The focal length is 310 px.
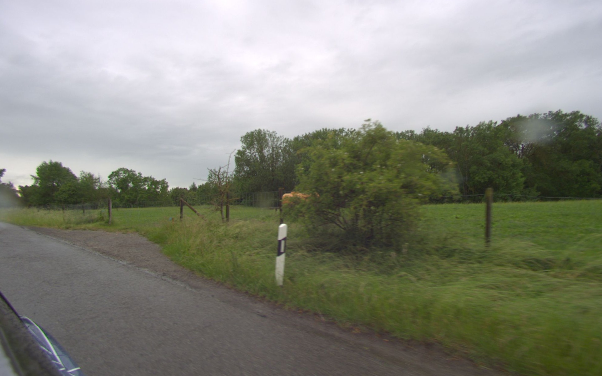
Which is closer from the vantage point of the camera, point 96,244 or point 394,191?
point 394,191

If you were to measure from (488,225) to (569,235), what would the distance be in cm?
487

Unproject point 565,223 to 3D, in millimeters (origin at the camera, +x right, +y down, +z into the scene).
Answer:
(8617, 1147, 10022)

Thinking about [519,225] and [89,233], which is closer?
[519,225]

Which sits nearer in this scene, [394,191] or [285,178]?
[394,191]

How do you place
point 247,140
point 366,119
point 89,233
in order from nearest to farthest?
point 366,119 < point 89,233 < point 247,140

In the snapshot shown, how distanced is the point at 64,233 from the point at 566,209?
22.5 meters

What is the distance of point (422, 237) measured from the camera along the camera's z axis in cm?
563

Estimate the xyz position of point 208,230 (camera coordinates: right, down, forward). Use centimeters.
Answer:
(-250, 120, 885)

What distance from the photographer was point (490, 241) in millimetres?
4985

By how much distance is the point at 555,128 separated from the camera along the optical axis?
2710 inches

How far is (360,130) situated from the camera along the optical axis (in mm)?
5840

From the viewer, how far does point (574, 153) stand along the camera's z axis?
7906 centimetres

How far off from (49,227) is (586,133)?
94.9m

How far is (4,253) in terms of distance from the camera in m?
7.73

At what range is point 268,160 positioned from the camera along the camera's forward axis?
69.3m

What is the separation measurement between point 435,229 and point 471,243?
22.9 inches

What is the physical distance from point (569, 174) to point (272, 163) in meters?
65.0

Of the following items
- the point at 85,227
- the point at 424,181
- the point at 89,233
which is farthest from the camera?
the point at 85,227

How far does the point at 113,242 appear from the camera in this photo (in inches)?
403

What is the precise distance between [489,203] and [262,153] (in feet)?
225

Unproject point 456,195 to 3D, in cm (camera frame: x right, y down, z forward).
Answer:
(274, 14, 535)

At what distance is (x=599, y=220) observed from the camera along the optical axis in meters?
10.6
